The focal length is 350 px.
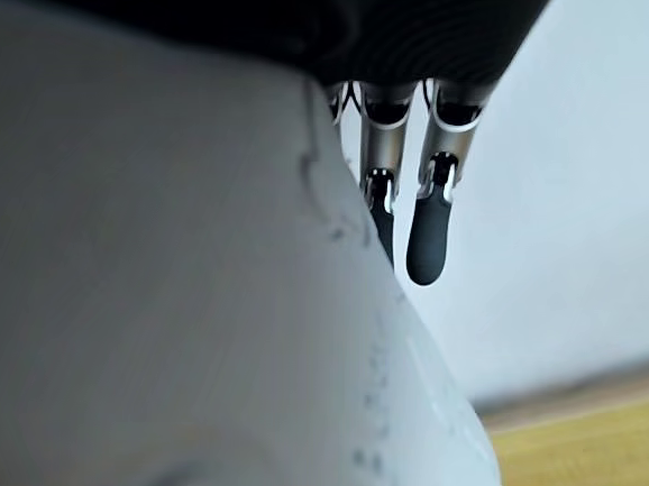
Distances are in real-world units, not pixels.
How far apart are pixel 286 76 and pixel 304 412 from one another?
62mm

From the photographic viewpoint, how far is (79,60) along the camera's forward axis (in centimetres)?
4.5

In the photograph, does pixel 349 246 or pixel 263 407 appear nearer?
pixel 263 407

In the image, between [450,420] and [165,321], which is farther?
[450,420]

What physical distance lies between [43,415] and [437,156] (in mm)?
136

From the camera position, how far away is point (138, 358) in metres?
0.047

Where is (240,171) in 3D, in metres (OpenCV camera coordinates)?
(-0.015, -0.013, 0.063)

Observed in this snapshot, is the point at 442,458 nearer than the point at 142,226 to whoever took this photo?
No

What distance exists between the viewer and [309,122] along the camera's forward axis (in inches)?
2.84

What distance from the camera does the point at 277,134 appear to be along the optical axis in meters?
0.068

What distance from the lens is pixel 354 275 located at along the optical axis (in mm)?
73

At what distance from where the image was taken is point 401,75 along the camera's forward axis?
0.219ft

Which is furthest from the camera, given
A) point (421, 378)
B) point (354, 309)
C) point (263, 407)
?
point (421, 378)

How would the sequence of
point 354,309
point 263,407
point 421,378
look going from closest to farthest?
point 263,407 → point 354,309 → point 421,378

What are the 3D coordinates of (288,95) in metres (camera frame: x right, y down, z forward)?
(-0.007, -0.029, 0.070)

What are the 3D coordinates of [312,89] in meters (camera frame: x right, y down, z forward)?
(-0.002, -0.031, 0.073)

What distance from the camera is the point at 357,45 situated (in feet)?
0.193

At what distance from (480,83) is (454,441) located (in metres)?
0.089

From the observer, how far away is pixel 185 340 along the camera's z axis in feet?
0.162

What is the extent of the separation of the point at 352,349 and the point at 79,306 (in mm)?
42

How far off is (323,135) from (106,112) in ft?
0.129

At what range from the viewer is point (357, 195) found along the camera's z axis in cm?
8.5

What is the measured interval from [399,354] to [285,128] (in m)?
0.055
